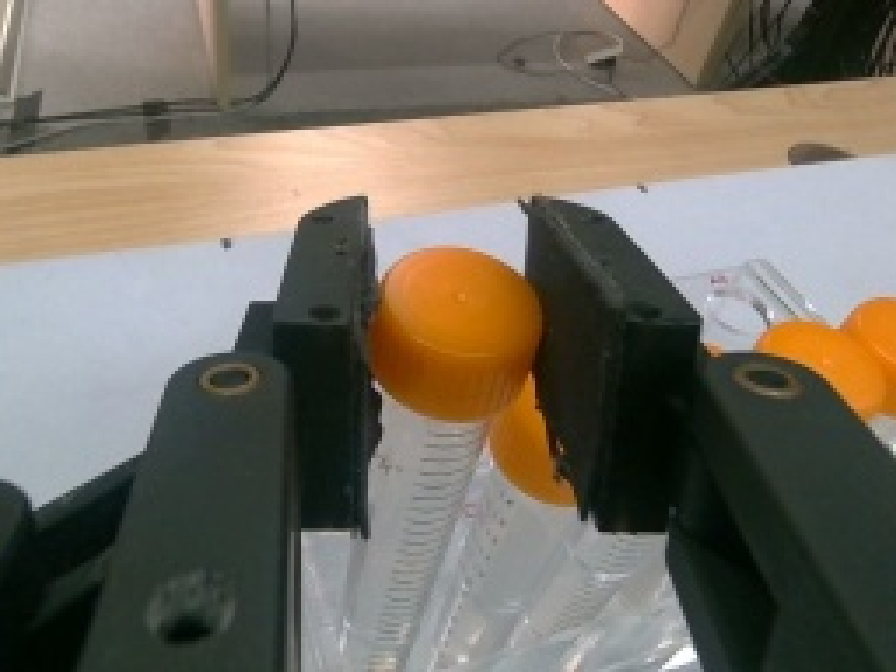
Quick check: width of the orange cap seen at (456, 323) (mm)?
20 millimeters
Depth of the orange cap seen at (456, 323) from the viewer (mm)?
97 millimeters
